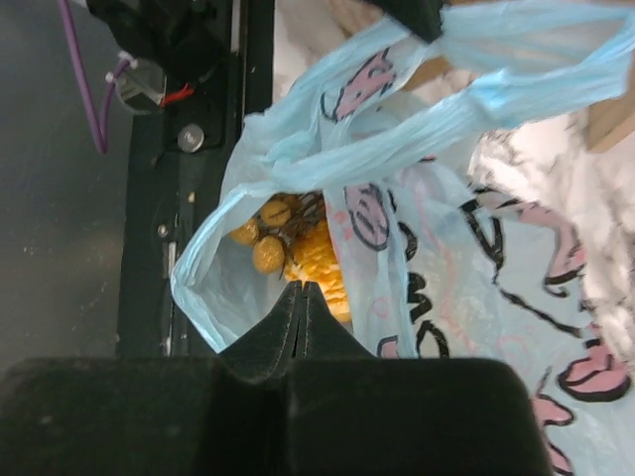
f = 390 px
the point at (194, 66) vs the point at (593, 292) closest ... The point at (593, 292)
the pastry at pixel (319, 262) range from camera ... 28.2 cm
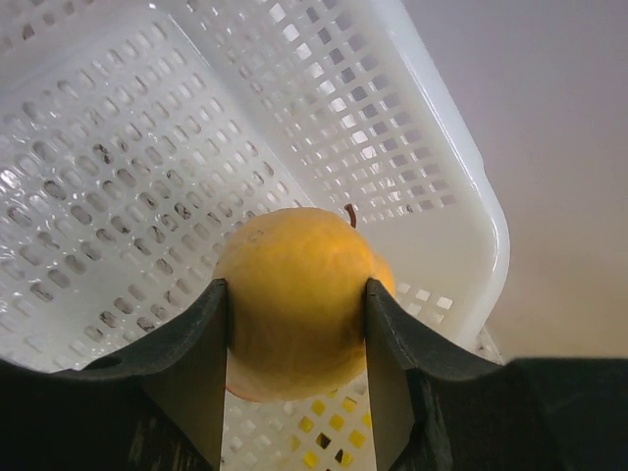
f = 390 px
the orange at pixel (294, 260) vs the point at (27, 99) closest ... The orange at pixel (294, 260)
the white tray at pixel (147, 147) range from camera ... 20.4 cm
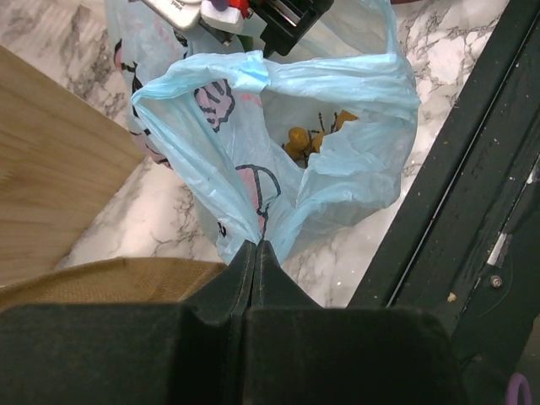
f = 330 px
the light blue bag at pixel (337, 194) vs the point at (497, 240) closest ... The light blue bag at pixel (337, 194)
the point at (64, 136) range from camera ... 27.4 cm
